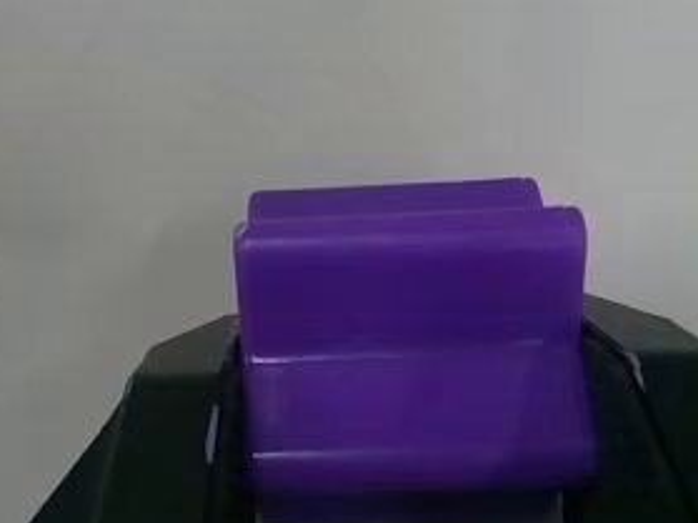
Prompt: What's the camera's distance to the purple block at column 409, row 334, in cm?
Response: 8.4cm

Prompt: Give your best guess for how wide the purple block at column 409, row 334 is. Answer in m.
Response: 0.029m

